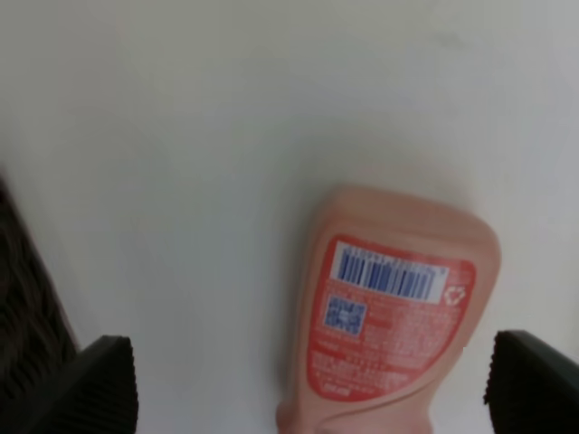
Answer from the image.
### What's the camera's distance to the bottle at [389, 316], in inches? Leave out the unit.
6.4

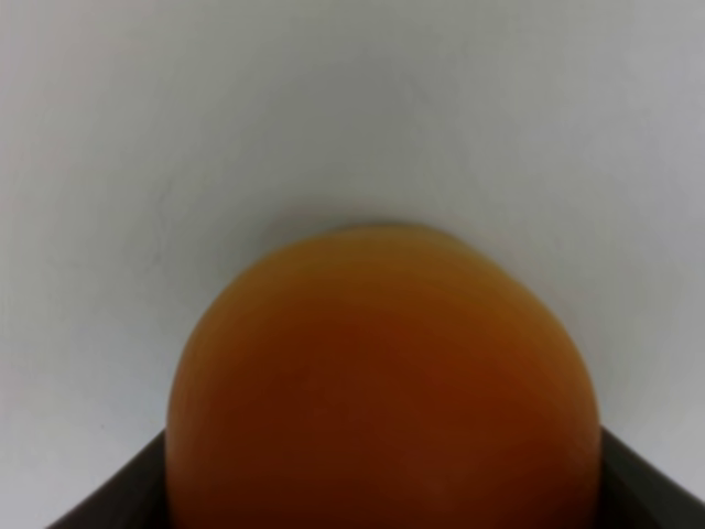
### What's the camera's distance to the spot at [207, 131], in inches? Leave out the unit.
4.5

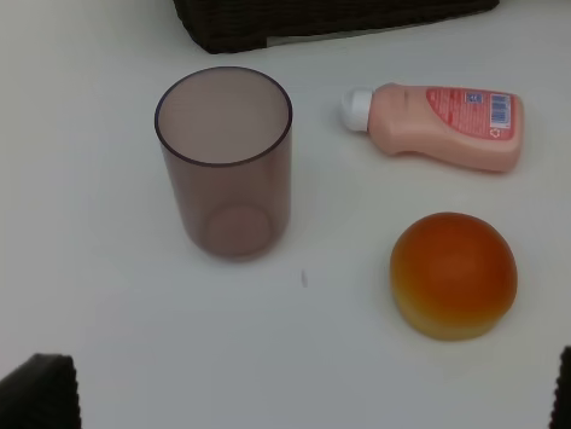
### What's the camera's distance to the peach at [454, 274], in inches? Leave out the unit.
14.8

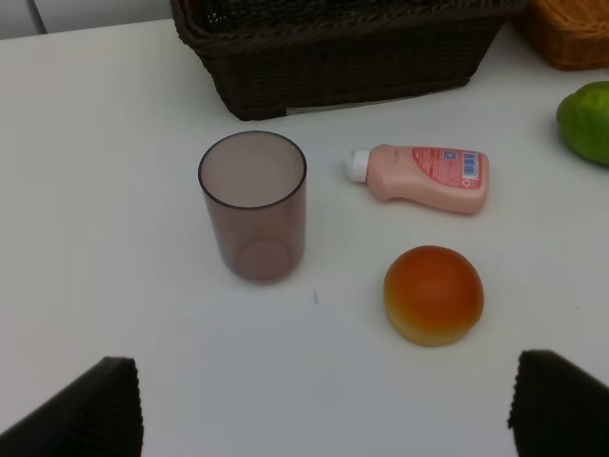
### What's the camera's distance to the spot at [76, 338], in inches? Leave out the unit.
15.9

